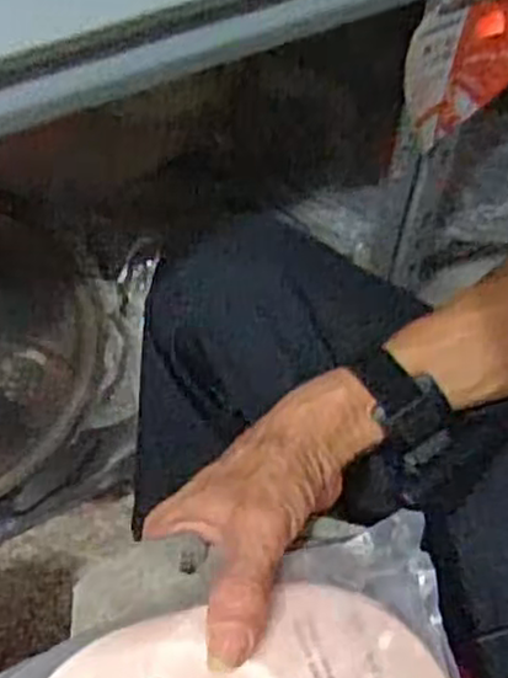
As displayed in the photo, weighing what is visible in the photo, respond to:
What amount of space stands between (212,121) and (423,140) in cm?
30.6

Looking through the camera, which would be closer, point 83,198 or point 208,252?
point 208,252

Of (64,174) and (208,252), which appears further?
(64,174)

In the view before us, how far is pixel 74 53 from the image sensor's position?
1.801 ft

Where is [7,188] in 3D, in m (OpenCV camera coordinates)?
(-0.263, -0.159, 0.968)

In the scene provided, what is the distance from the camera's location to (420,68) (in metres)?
0.718

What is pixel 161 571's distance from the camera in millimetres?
388

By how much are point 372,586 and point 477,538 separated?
16.1 cm

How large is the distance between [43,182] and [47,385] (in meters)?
0.243

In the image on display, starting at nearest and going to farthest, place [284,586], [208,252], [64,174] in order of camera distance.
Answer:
[284,586] < [208,252] < [64,174]

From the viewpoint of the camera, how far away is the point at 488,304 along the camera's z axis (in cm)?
44.8

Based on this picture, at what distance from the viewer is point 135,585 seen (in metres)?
0.385

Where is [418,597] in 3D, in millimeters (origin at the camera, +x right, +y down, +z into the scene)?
(79, 124, 417)

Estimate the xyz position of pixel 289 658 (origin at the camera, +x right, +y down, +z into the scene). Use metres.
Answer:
(0.016, 0.141, 0.382)

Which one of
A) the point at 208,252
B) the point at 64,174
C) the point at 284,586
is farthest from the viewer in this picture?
the point at 64,174

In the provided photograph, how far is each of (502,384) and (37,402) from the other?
53.3 cm

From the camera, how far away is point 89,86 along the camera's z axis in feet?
1.883

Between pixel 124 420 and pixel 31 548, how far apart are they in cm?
18.5

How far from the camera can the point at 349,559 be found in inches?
16.13

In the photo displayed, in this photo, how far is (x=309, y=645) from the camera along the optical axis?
38.9 centimetres

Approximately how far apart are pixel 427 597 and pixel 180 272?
240mm

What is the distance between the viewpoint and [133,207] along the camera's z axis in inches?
41.40
